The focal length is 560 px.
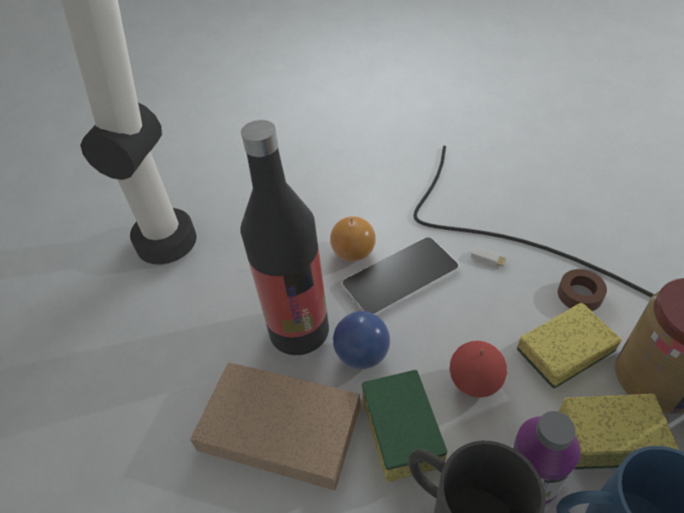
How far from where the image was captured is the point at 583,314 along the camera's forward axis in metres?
0.66

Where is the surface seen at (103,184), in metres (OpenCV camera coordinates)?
(-0.391, -0.119, 0.921)

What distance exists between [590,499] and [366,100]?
30.35 inches

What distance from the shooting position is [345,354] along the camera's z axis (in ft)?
2.05

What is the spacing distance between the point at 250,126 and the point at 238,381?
0.29 m

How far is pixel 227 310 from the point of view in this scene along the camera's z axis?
0.73 m

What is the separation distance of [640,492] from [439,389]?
21.6 cm

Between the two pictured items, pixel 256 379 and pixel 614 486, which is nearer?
pixel 614 486

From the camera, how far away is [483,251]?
0.76 meters

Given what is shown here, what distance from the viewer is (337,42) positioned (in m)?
1.19

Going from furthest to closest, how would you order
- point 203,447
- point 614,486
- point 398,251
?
point 398,251
point 203,447
point 614,486

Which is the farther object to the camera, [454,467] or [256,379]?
[256,379]

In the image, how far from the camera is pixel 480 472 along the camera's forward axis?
526 millimetres

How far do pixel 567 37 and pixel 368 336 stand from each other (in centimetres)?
86.9

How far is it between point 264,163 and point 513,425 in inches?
15.06

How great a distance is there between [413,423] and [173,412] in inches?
10.74

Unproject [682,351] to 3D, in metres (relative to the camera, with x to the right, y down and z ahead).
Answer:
(0.320, 0.089, 0.526)

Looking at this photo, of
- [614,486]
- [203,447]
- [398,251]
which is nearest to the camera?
[614,486]

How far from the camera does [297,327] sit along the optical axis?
63.7 centimetres

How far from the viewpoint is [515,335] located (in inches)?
26.78

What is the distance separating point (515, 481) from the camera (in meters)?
0.50

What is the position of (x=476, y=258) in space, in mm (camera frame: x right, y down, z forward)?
(182, 3, 760)
